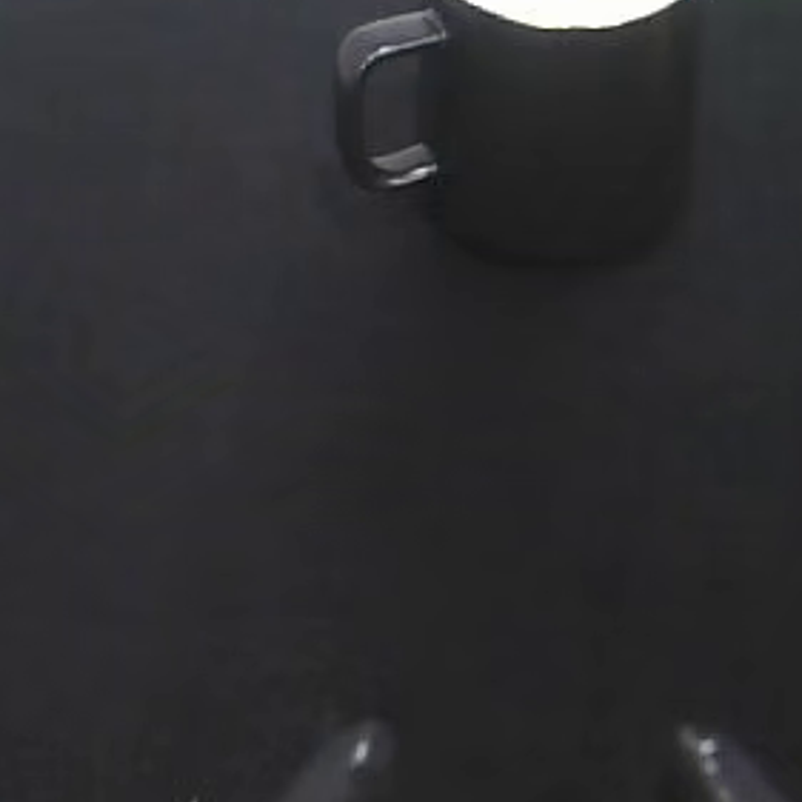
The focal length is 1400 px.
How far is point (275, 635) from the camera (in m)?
0.34
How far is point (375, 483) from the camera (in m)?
0.37
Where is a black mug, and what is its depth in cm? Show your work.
Location: (549, 61)
Edge pixels: (341, 53), (693, 82)
Span in the image = sqrt((693 - 341)^2 + (82 - 53)^2) = 353 px
Real span ≈ 10.4 cm
Distance from the camera = focal length * real span / span in the image = 1400 * 10.4 / 353 = 41.2 cm
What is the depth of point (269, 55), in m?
0.51
